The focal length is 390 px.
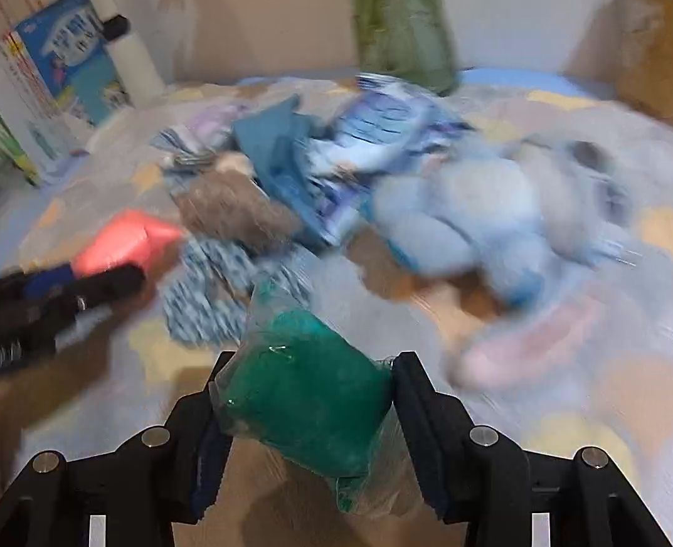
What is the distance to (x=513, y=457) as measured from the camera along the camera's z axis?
0.069 meters

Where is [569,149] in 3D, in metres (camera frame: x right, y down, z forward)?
(0.101, -0.052, 0.138)

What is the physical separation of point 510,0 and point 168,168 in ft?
1.101

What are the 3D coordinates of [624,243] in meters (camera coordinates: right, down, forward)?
(0.117, -0.011, 0.125)

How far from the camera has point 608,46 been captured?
25.5cm

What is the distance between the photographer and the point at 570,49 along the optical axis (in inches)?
10.91

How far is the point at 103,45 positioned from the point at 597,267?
59.4 centimetres

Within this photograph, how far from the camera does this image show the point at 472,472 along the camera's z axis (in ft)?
0.229

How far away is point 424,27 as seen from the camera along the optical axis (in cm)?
27.5

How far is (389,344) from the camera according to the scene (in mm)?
163

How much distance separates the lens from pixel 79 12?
1.098ft

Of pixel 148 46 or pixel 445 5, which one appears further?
pixel 148 46

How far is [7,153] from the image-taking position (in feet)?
1.148

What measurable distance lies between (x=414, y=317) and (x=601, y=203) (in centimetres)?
9.5

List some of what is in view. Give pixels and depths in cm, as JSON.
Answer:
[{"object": "green packet", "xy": [310, 394], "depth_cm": 9.3}]

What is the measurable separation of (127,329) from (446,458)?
0.190 meters

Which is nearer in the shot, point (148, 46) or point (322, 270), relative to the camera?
point (322, 270)
